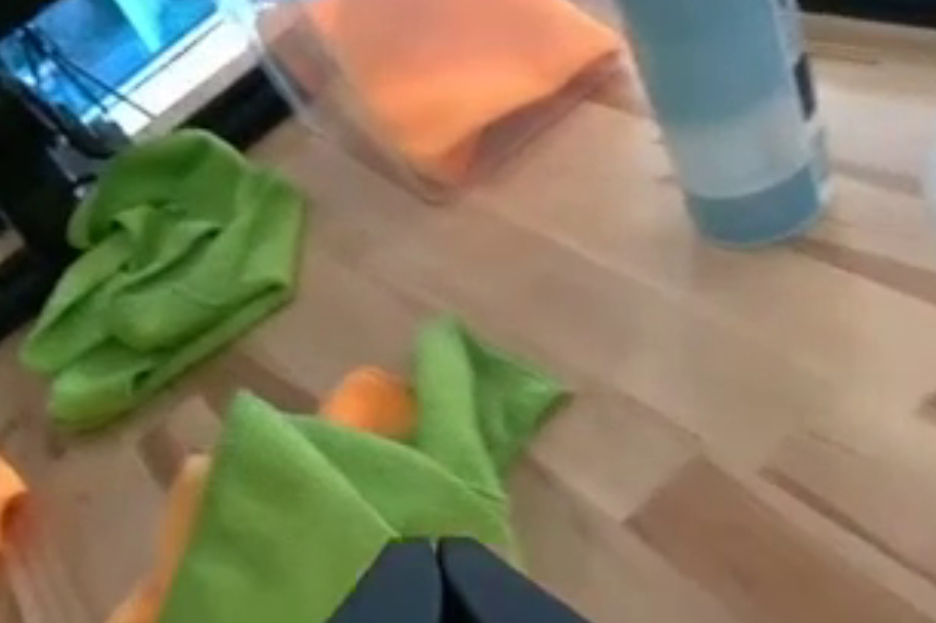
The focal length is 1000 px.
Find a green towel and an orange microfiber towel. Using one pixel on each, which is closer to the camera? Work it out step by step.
Green towel: pixel (185, 228), depth ~ 61.7 cm
Orange microfiber towel: pixel (458, 41), depth ~ 51.5 cm
Comparison: 51.5 < 61.7
Closer to the camera: orange microfiber towel
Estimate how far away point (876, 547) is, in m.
0.30
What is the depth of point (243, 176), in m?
0.63
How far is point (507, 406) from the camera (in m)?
0.41
